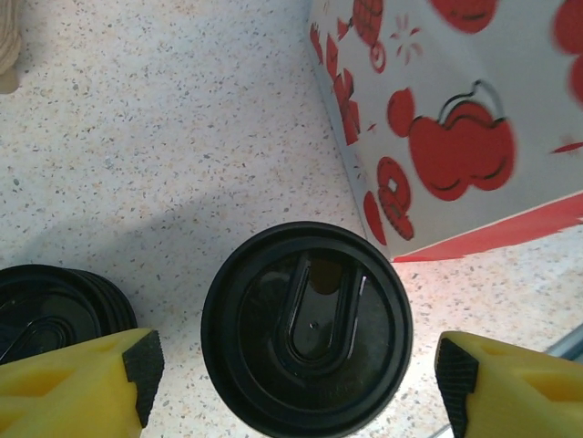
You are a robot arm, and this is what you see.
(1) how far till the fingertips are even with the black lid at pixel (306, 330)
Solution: Approximately 3.6 centimetres
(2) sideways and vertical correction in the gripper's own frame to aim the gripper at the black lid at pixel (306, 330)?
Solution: 0.4 centimetres to the right, 2.9 centimetres down
